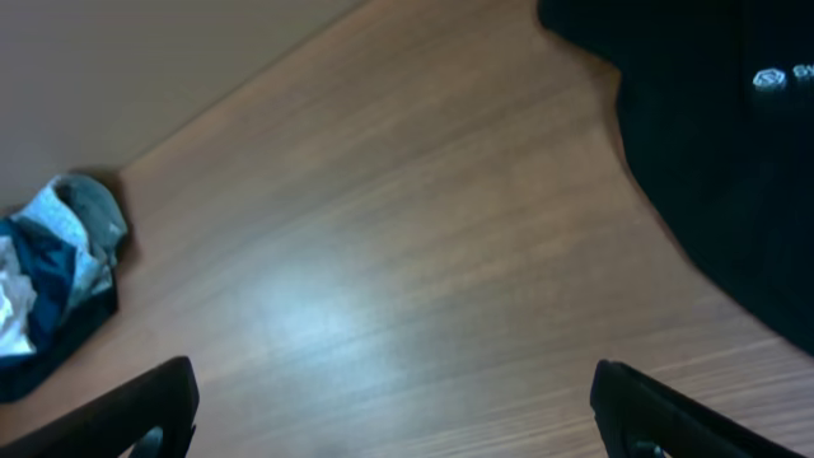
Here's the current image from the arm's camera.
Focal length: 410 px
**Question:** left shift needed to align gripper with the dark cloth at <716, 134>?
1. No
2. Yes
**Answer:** 1

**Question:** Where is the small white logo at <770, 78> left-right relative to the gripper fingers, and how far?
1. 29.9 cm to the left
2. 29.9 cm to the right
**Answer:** 2

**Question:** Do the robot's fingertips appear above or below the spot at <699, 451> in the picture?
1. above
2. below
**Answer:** 1

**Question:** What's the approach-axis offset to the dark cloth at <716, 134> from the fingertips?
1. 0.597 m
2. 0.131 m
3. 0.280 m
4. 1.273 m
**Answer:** 3

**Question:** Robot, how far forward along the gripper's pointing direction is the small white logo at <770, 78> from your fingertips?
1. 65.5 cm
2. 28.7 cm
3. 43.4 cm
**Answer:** 2

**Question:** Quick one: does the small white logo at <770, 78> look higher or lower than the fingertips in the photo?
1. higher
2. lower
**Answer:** 1

